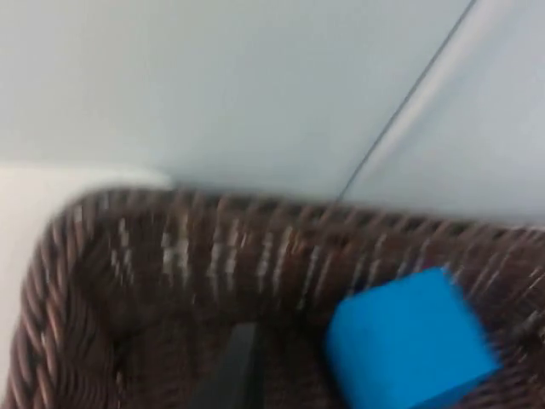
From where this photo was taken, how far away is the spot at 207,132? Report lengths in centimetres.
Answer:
About 28.1 centimetres from the camera.
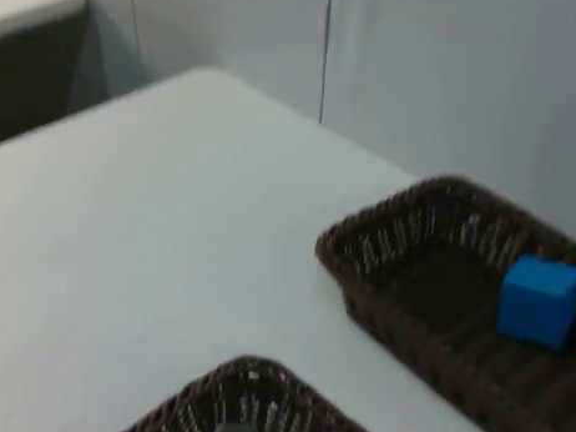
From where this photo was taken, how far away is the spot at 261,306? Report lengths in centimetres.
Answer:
About 69.7 centimetres from the camera.
